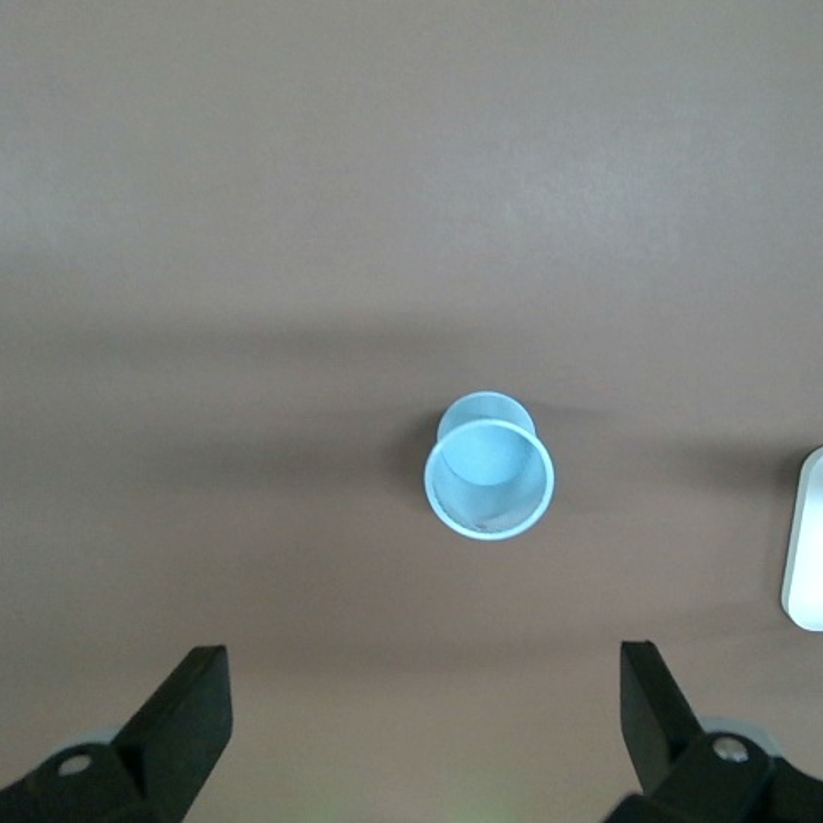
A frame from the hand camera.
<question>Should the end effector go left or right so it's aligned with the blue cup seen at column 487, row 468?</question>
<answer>right</answer>
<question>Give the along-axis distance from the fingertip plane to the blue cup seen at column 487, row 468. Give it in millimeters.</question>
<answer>376 mm</answer>
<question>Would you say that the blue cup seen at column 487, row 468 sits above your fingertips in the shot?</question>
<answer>yes</answer>
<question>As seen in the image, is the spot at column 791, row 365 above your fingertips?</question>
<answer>yes</answer>
